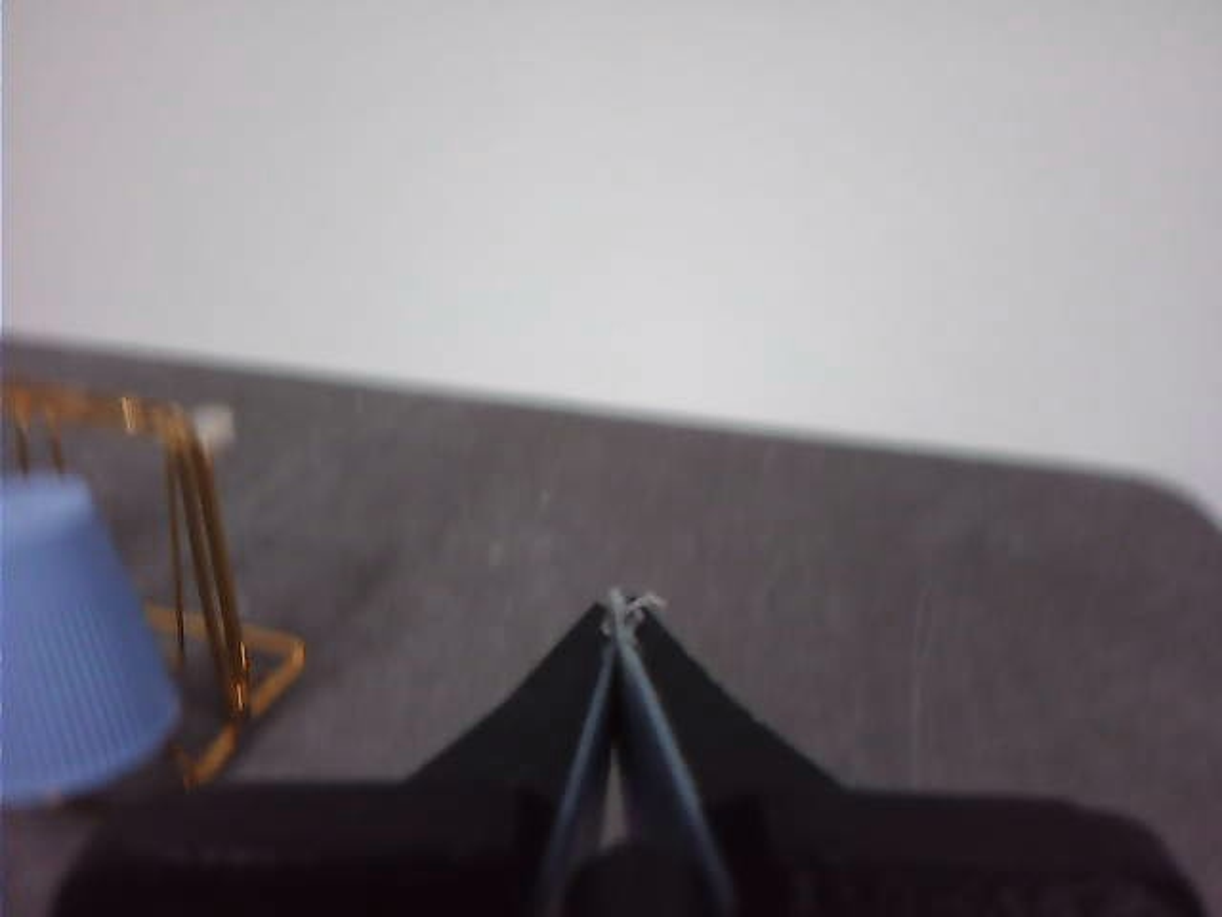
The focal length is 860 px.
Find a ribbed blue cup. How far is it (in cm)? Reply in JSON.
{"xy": [86, 688], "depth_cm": 32.4}
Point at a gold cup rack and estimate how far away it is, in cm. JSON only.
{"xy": [35, 405], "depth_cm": 36.4}
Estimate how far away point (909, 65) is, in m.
0.669
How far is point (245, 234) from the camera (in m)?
0.780
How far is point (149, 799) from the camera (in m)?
0.056
